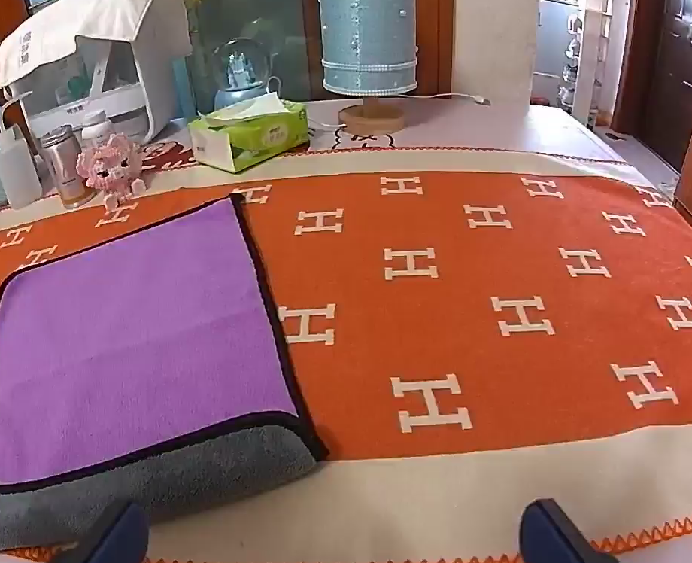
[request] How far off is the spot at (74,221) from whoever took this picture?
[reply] ~20.9 inches
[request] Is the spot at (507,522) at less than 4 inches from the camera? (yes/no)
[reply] No
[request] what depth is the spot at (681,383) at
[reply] ~11.5 inches
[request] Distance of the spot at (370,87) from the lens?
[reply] ~23.5 inches
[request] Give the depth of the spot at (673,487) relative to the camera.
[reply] ~8.9 inches
